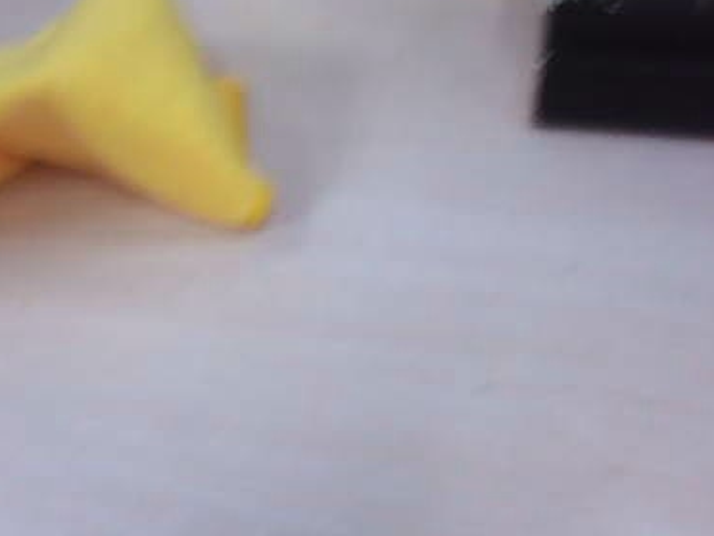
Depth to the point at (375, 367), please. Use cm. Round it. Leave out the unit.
27
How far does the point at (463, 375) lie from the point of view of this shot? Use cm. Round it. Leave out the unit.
26
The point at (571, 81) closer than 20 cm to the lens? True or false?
False
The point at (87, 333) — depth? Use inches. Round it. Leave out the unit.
11
